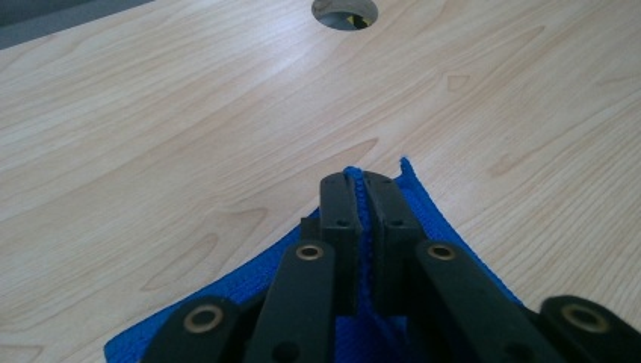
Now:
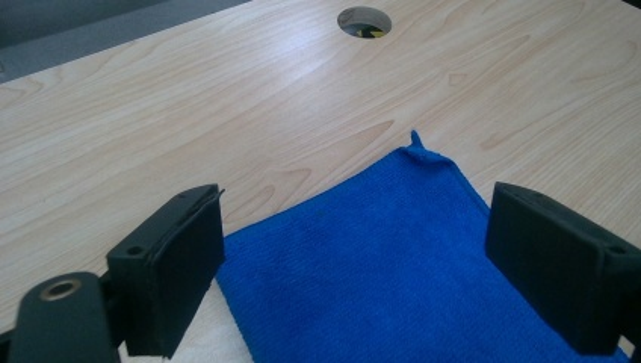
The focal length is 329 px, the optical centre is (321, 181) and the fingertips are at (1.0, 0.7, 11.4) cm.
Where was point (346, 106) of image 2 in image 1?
[319, 120]
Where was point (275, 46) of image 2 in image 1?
[233, 40]
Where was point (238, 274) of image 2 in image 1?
out of view
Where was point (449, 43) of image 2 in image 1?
[448, 36]
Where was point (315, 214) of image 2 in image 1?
[261, 280]
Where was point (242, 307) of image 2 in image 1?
out of view
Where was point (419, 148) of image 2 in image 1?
[410, 180]
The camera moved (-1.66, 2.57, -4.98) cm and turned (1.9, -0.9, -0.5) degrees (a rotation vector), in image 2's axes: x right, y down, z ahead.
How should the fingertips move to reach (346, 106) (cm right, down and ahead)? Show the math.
In image 1: (319, 120)
Lens distortion: small
With the camera's turn undone = (319, 120) rotated by (-1.9, 0.9, 0.5) degrees = (325, 131)
Disparity in y = 131 - 106 = 25 px
Pixels from centre = 131 - 181 = -50 px
Depth = (focal length · move down - pixels from centre · move ahead) / disparity = (329 · 2.57 - (-50) · (-4.98)) / 25 = (845.53 - 249) / 25 = 596.53 / 25 = 23.9 cm
Right of the camera = (x - centre x) · depth / focal length = (346 - 321) · 23.9 / 329 = 1.8 cm
Down from the camera = (y - centre y) · depth / focal length = (106 - 181) · 23.9 / 329 = -5.4 cm
Offset = (right, down, depth) - fingertips = (1.8, -5.4, 23.9) - (1.0, 0.7, 11.4) = (0.8, -6.1, 12.5) cm
Would the fingertips close on that exact spot? no
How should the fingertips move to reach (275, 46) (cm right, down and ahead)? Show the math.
In image 1: (233, 40)
Lens distortion: small
With the camera's turn undone = (233, 40) rotated by (-1.9, 0.9, 0.5) degrees = (241, 53)
Disparity in x = 241 - 275 = -34 px
Pixels from centre = 241 - 321 = -80 px
Depth = (focal length · move right - pixels from centre · move ahead) / disparity = (329 · (-1.66) - (-80) · (-4.98)) / (-34) = (-546.14 - 398.4) / (-34) = -944.54 / (-34) = 27.8 cm
Right of the camera = (x - centre x) · depth / focal length = (275 - 321) · 27.8 / 329 = -3.9 cm
Down from the camera = (y - centre y) · depth / focal length = (46 - 181) · 27.8 / 329 = -11.4 cm
Offset = (right, down, depth) - fingertips = (-3.9, -11.4, 27.8) - (1.0, 0.7, 11.4) = (-4.9, -12.1, 16.4) cm
Would the fingertips close on that exact spot? no
